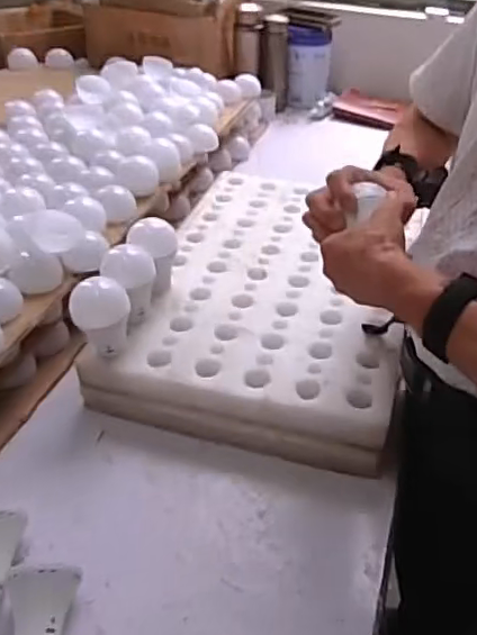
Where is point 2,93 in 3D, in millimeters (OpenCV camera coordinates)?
(-492, -471, 1371)

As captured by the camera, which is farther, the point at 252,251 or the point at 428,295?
the point at 252,251

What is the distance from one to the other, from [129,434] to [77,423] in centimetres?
6.8

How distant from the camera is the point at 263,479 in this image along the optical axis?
0.717 m

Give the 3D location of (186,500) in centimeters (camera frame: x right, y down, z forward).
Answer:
(-5.4, 19.3, 69.7)

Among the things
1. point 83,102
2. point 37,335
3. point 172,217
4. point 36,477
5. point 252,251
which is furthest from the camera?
point 83,102

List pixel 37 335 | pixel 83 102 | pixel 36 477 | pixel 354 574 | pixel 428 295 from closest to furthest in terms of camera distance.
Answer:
pixel 428 295, pixel 354 574, pixel 36 477, pixel 37 335, pixel 83 102

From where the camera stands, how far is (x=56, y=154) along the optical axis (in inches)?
43.46

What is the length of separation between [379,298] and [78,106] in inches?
36.30

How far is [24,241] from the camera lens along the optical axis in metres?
0.851

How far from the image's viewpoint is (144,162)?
3.452ft

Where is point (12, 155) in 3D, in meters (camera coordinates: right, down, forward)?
(-0.377, -0.273, 1.100)

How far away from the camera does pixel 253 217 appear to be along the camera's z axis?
1048 mm

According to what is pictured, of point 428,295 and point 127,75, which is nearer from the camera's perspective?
point 428,295

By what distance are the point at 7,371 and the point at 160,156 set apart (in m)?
0.438

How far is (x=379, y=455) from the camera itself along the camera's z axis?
70.2 centimetres

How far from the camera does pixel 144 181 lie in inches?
40.76

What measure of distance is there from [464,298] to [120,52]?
131.9cm

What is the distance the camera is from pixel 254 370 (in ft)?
2.472

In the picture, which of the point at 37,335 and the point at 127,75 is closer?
the point at 37,335

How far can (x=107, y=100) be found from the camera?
1.284 meters

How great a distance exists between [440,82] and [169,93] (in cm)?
67.1

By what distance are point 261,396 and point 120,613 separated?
0.829 ft
